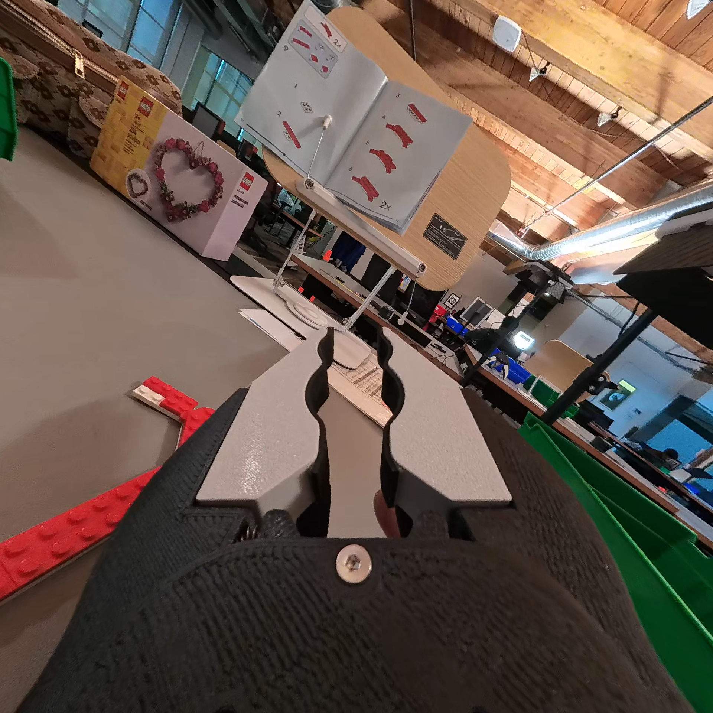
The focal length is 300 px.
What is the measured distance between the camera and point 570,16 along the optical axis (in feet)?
7.93

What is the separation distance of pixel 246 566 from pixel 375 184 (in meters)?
0.42

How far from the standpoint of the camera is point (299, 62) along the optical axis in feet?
1.19

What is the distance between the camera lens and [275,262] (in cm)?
384.5

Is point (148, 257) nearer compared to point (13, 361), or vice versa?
point (13, 361)

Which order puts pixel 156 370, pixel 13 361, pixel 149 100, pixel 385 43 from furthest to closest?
pixel 149 100 > pixel 385 43 > pixel 156 370 > pixel 13 361

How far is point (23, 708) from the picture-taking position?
0.04 meters

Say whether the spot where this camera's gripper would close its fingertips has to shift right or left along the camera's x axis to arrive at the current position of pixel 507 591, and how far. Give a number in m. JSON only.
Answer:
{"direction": "right", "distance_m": 0.024}

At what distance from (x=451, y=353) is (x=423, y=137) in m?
1.84

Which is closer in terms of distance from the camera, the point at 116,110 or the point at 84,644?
the point at 84,644

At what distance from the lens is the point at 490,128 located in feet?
15.31

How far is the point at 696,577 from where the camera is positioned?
28.8 cm

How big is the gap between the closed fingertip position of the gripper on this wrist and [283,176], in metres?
0.33

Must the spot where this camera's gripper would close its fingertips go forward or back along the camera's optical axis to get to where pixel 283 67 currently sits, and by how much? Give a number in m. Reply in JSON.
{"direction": "forward", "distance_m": 0.206}

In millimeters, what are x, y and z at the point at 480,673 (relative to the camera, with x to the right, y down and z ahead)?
(16, 42, 39)

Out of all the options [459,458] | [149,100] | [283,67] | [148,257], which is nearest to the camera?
[459,458]

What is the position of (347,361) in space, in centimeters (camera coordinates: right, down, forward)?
(-1.3, 0.8, 42.2)

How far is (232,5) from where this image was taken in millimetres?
4997

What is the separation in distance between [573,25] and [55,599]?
4.06 metres

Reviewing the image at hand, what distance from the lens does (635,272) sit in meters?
0.39

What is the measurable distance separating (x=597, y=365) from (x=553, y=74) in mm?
4293

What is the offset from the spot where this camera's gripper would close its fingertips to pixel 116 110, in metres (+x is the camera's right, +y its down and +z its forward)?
(-0.347, -0.342, 0.280)

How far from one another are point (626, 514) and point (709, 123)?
12.393 feet

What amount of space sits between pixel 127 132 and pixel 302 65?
0.27m

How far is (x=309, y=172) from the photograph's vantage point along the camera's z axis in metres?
0.37

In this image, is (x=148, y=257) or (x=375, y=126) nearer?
(x=148, y=257)

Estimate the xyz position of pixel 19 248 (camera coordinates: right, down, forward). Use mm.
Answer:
(-253, -81, 224)
